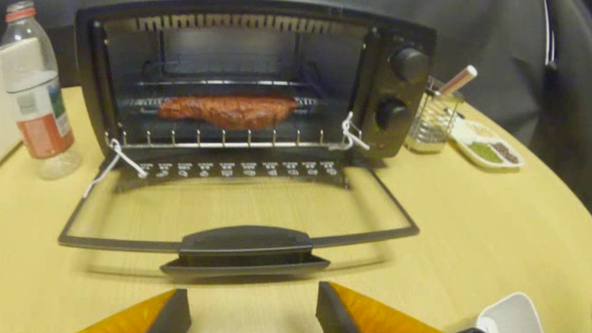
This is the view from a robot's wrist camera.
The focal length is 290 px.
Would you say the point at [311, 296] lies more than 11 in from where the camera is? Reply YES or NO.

NO.

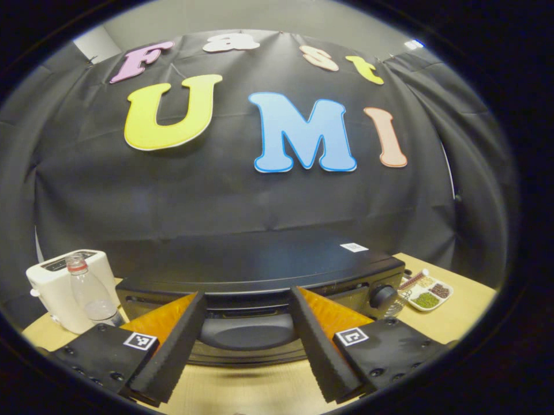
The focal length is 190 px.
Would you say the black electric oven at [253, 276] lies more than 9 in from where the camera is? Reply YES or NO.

NO.

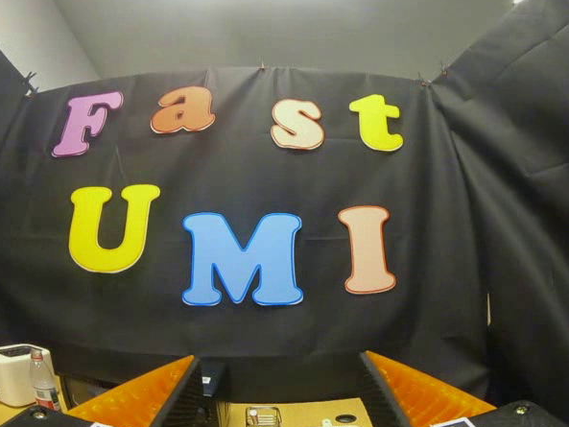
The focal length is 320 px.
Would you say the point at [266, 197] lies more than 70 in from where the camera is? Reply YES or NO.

NO.

